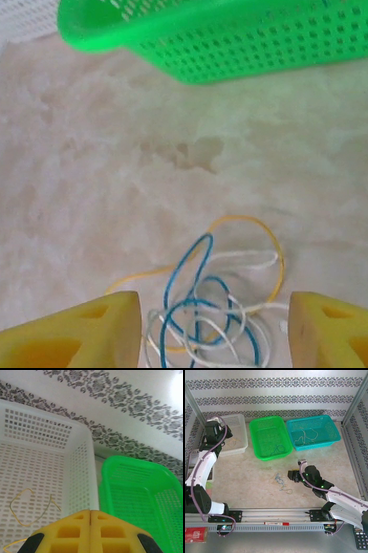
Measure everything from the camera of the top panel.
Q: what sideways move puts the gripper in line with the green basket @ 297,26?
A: 0.044 m to the right, approximately.
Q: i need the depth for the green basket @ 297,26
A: I'd say 0.214 m.
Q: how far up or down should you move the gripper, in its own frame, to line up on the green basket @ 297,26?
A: 0.040 m up relative to the gripper axis.
